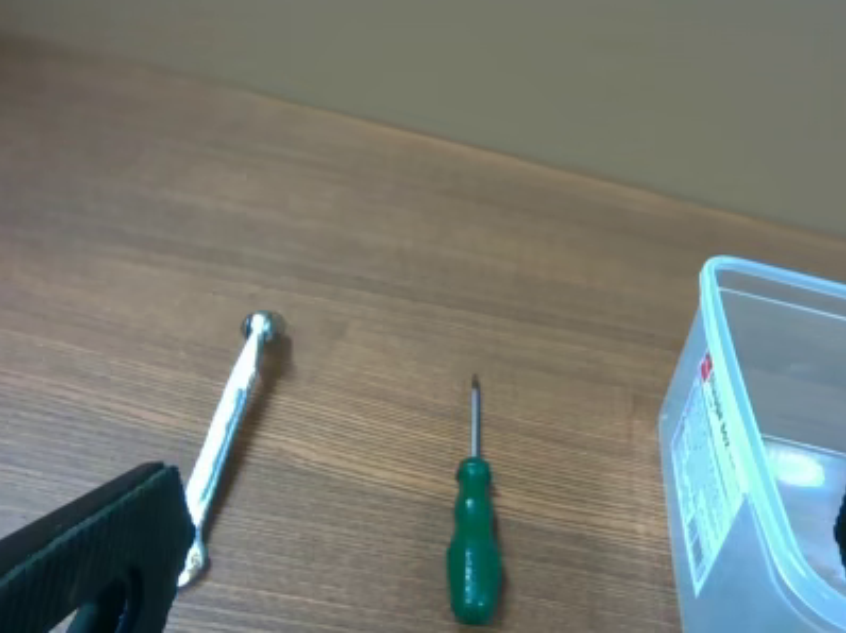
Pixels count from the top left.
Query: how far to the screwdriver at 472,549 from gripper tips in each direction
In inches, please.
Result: It's 0.7 inches left, 5.7 inches down and 4.5 inches forward.
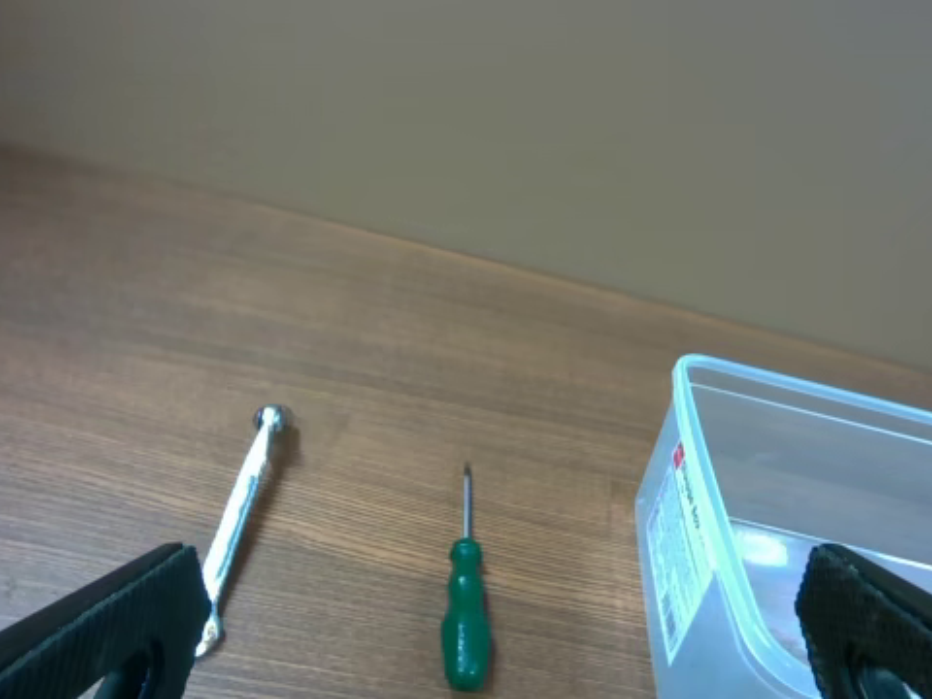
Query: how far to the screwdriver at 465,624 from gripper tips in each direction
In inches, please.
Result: It's 0.7 inches left, 5.7 inches down and 4.5 inches forward.
